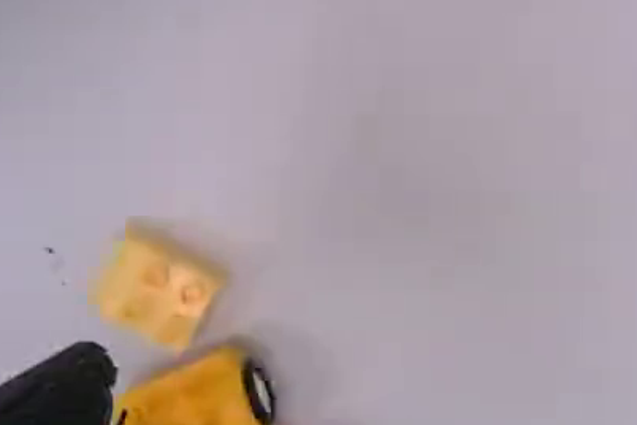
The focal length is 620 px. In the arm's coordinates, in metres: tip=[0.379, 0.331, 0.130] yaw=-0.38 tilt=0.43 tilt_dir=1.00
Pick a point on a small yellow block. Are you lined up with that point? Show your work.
Small yellow block: at (156, 289)
Going straight down, the gripper lands at: (377, 217)
Offset right in the image ≈ -0.084 m
Offset up in the image ≈ -0.023 m
Image right, in the arm's axes = (cos(yaw), sin(yaw)) = (cos(-0.38), sin(-0.38)) = (0.929, -0.371)
Image up, in the arm's axes = (-sin(yaw), cos(yaw)) = (0.371, 0.929)
Move = offset right × image right + offset up × image up = -0.084 × (0.929, -0.371) + (-0.023) × (0.371, 0.929) = (-0.087, 0.010) m
Goal = tip + move = (0.379, 0.331) + (-0.087, 0.010) = (0.292, 0.341) m
Distance to move = √((-0.087)² + 0.010²) = 0.088 m
Lined up (within 0.02 m)? 0.088 ≥ 0.02, so no
